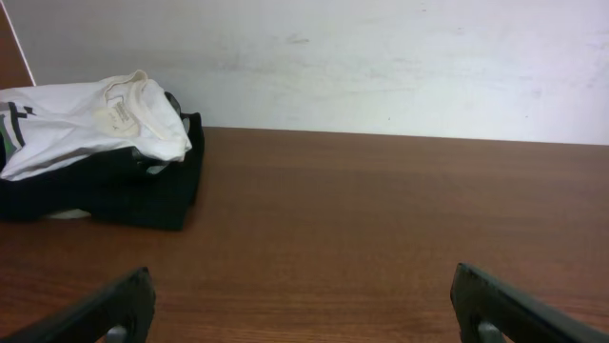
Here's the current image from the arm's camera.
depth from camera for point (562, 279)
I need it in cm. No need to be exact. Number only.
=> 32
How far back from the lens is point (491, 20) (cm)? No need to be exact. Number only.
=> 51
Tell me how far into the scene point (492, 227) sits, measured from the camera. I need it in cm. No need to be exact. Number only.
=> 39
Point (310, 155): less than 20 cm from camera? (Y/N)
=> N.
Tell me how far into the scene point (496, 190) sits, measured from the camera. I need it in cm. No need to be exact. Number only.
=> 46
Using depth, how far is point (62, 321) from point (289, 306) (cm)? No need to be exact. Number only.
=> 24
